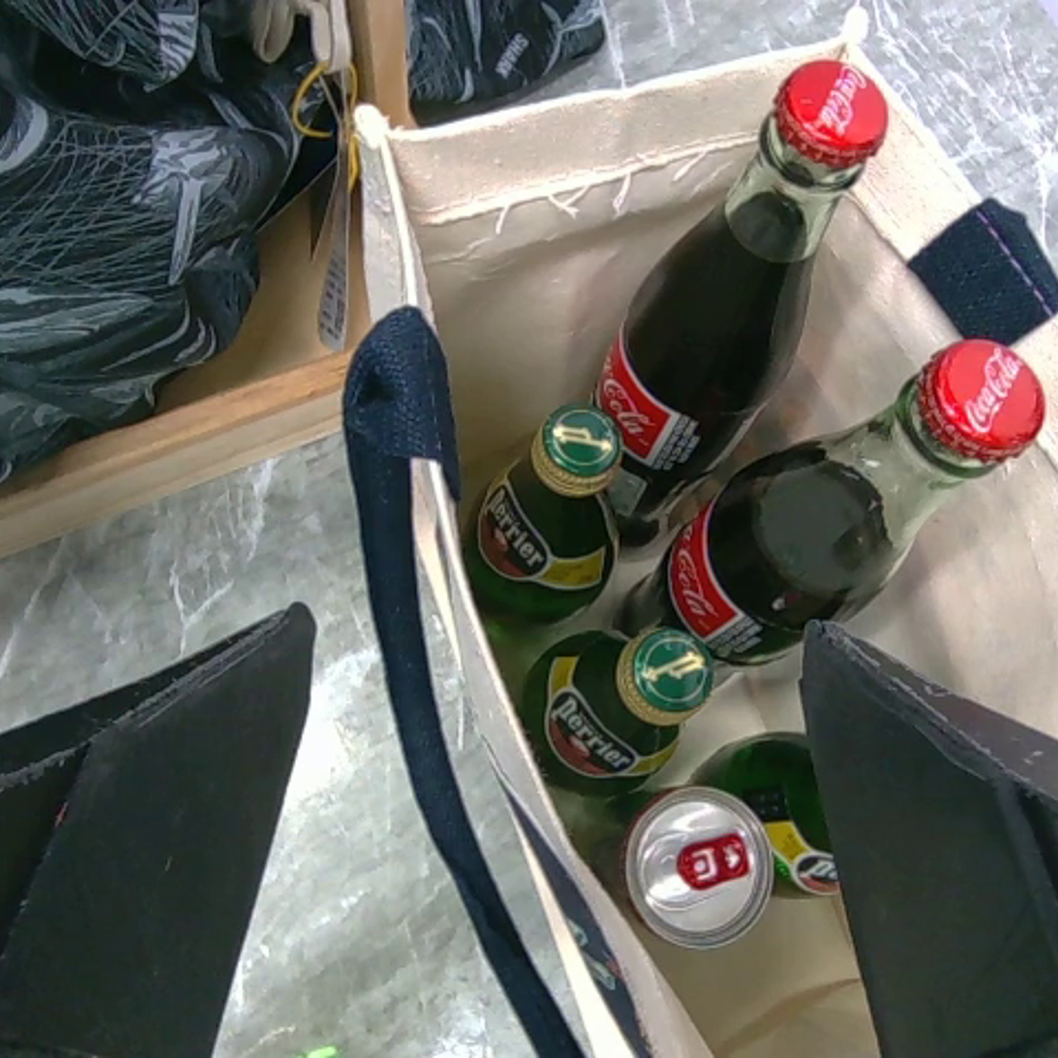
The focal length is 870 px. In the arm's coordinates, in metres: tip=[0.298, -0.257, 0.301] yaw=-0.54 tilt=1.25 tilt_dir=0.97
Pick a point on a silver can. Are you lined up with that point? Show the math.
Silver can: pixel (697, 867)
Spot straight below the gripper: (463, 775)
Offset right in the picture ≈ 0.073 m
Offset up in the picture ≈ -0.039 m
Picture right, in the arm's axes = (cos(yaw), sin(yaw)) = (cos(-0.54), sin(-0.54)) = (0.858, -0.514)
Picture up, in the arm's axes = (-sin(yaw), cos(yaw)) = (0.514, 0.858)
Move = offset right · picture right + offset up · picture up = 0.073 · (0.858, -0.514) + (-0.039) · (0.514, 0.858) = (0.043, -0.071) m
Target = tip + move = (0.298, -0.257) + (0.043, -0.071) = (0.341, -0.328) m
Distance to move = √(0.043² + (-0.071)²) = 0.083 m
Lined up (within 0.02 m)? 0.083 ≥ 0.02, so no
